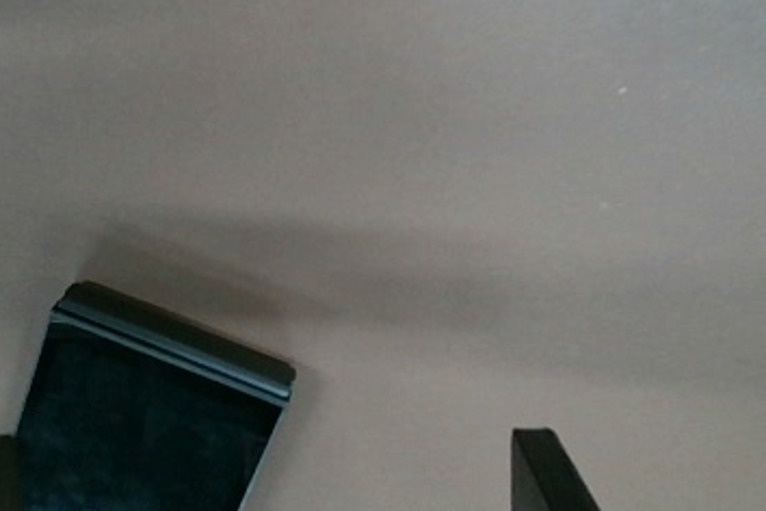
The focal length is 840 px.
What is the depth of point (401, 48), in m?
0.22
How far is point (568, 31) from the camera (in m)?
0.21
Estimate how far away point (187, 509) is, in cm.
24.7
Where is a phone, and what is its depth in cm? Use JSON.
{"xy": [148, 451], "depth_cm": 24.2}
